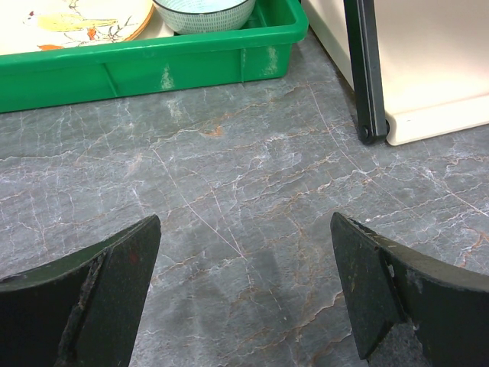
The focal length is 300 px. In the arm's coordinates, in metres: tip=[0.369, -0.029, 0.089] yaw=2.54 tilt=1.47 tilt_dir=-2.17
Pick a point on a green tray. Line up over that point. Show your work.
Green tray: at (101, 72)
Going straight down, the gripper lands at: (248, 270)
Gap right in the image ≈ -0.130 m
Gap up in the image ≈ 0.164 m
Image right, in the arm's axes = (cos(yaw), sin(yaw)) = (cos(2.54), sin(2.54)) = (-0.824, 0.566)
Image up, in the arm's axes = (-sin(yaw), cos(yaw)) = (-0.566, -0.824)
Move = gap right × image right + gap up × image up = -0.130 × (-0.824, 0.566) + 0.164 × (-0.566, -0.824) = (0.014, -0.209) m
Target = tip + move = (0.369, -0.029) + (0.014, -0.209) = (0.383, -0.238) m
Length of the move = √(0.014² + (-0.209)²) = 0.209 m
Lined up already (within 0.02 m)? 0.209 ≥ 0.02, so no
